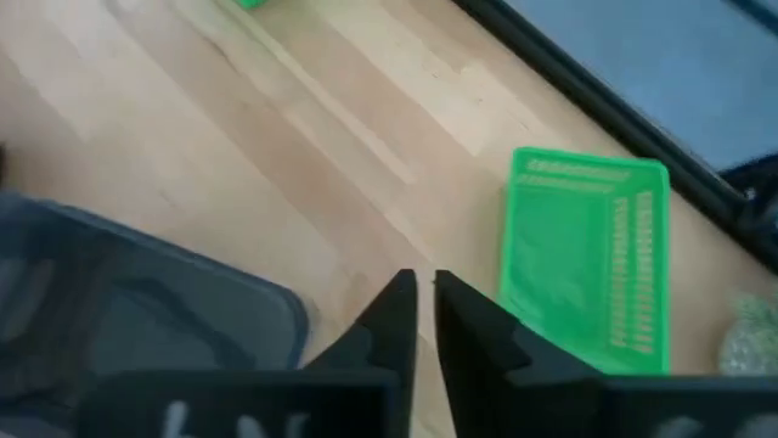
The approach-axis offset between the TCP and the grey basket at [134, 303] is 17.0 centimetres.
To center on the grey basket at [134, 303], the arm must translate left.
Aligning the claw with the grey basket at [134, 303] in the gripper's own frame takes 21.3 centimetres to the left and 11.4 centimetres down.
